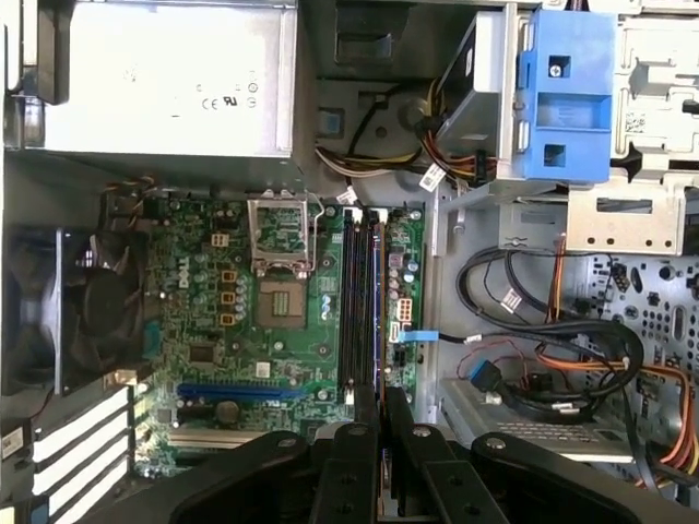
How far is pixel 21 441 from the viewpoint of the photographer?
0.231m

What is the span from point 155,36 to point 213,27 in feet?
0.099

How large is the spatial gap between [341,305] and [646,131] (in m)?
0.236

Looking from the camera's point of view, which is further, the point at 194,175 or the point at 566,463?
the point at 194,175

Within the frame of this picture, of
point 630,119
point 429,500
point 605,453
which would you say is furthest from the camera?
point 605,453

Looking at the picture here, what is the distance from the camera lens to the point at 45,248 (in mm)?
232

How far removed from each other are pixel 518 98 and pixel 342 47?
0.094 metres

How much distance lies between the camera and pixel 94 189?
0.288m

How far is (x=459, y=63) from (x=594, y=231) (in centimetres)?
12.3

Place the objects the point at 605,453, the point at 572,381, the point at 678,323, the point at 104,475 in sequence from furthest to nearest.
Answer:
the point at 572,381 → the point at 104,475 → the point at 678,323 → the point at 605,453

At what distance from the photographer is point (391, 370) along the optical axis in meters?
0.367

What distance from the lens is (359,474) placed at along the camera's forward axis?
0.293 ft

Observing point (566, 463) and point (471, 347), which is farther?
point (471, 347)

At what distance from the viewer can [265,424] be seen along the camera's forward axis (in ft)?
1.221

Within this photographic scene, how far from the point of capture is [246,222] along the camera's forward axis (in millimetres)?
364

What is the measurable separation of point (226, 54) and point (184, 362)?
257 millimetres

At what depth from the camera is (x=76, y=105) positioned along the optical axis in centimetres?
22.0

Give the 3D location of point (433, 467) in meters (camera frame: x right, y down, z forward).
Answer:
(0.018, 0.044, 0.094)

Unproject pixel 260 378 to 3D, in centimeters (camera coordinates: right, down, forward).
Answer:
(-7.7, 9.6, 37.0)

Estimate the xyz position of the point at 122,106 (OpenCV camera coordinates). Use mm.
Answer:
(-117, -82, 220)

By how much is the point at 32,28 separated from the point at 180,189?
0.166 metres

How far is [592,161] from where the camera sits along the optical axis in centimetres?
20.9

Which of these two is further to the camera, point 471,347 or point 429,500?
point 471,347
